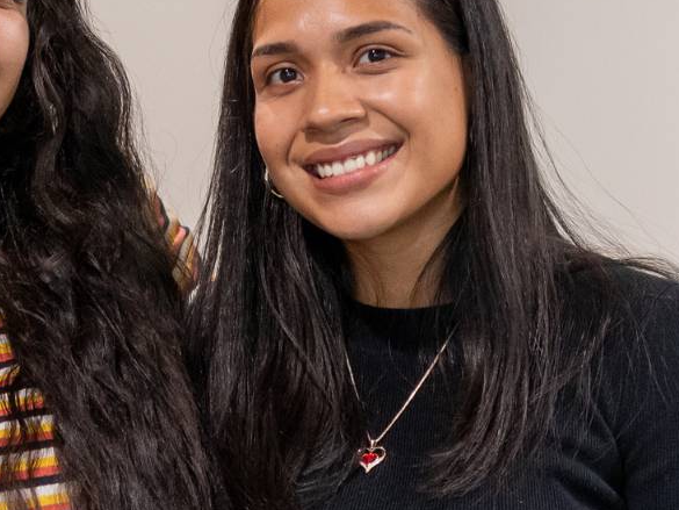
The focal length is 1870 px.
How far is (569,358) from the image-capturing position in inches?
59.0

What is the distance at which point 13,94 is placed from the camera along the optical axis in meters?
1.67

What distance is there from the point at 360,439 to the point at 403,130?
25 centimetres

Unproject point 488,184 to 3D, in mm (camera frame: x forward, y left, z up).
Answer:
(1555, -121, 58)

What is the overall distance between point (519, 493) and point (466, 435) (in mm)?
61

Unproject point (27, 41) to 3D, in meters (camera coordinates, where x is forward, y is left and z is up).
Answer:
(1.63, 0.27, 0.19)

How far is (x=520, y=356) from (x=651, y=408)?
11cm

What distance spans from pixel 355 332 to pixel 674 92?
28.4 inches

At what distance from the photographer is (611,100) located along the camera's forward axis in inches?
89.7

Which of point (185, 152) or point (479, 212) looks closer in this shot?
point (479, 212)

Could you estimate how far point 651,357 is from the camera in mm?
1483

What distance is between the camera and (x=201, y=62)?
3.29m

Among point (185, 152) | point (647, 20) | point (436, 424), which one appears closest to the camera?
point (436, 424)

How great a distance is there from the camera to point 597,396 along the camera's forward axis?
4.90 ft

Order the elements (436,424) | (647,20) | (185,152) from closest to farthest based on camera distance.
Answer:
(436,424), (647,20), (185,152)

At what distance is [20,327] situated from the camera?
1.56 meters

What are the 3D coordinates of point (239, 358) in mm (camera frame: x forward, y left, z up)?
(1621, 87, -90)

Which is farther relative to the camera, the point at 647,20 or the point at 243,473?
the point at 647,20

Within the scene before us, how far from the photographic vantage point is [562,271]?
1.56 metres

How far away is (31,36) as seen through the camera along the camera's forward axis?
5.62ft

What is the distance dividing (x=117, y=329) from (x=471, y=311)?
31cm

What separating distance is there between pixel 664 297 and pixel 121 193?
1.73ft
